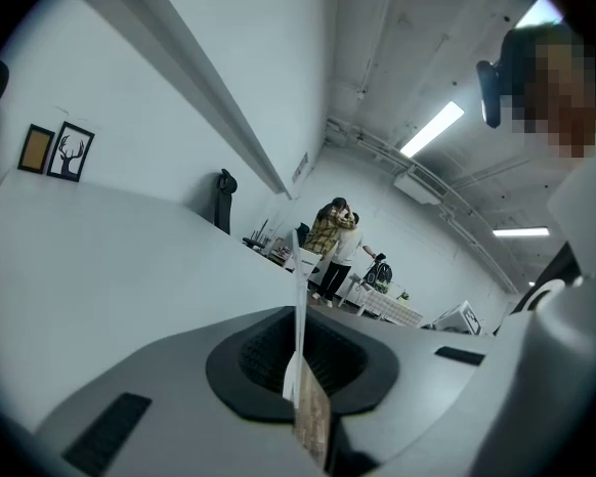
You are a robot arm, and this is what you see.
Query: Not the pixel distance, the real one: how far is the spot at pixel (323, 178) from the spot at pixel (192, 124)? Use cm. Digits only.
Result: 270.6
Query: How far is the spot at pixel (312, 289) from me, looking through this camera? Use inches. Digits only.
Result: 114.1
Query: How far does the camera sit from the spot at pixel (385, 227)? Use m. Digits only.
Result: 2.950
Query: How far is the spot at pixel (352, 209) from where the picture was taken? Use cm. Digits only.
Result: 300.2
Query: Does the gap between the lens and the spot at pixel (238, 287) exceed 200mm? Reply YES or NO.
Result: YES
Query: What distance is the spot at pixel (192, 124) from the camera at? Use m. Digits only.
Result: 0.643
